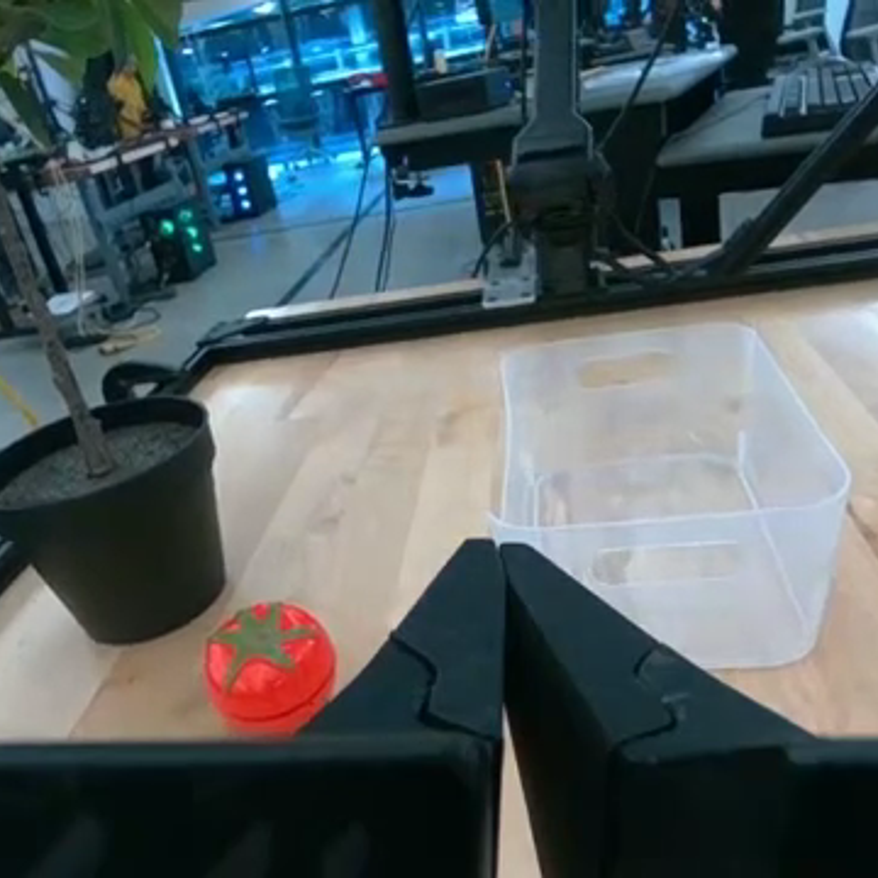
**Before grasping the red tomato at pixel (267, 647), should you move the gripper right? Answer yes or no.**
no

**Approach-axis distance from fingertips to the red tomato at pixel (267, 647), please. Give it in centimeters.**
18.2 cm

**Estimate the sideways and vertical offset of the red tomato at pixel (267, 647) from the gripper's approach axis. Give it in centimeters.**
8.0 cm left, 13.4 cm down

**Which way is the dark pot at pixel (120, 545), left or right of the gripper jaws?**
left

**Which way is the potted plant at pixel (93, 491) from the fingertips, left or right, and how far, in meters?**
0.165 m left

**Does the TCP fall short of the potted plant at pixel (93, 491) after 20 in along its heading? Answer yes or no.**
no

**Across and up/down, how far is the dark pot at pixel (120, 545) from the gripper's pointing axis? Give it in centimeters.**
16.0 cm left, 11.7 cm down

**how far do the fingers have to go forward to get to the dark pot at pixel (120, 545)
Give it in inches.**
9.5 in

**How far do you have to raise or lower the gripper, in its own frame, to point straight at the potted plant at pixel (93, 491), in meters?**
0.085 m down

